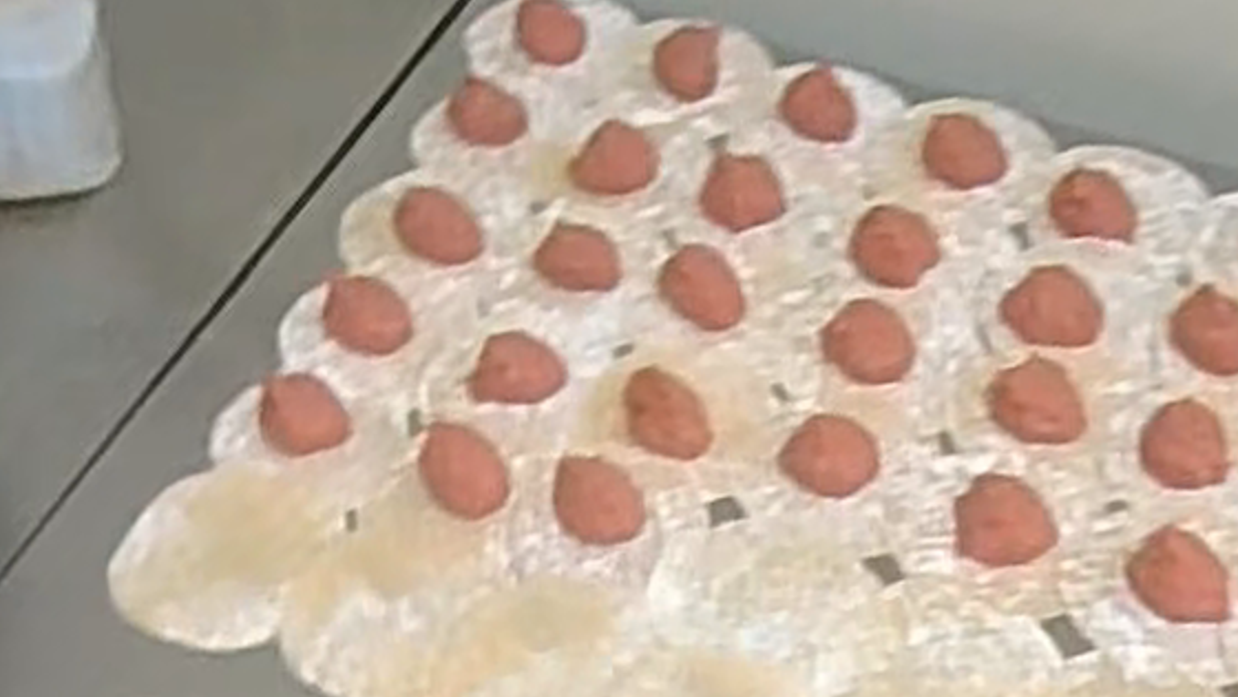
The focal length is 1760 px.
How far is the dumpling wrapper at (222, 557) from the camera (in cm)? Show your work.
Opposite edges: (275, 465), (173, 644)
Actual size: about 7.9 cm
Apparent size = sqrt((275 - 173)^2 + (644 - 465)^2) = 206 px
Depth = focal length * actual size / apparent size = 1760 * 7.9 / 206 = 67.5 cm
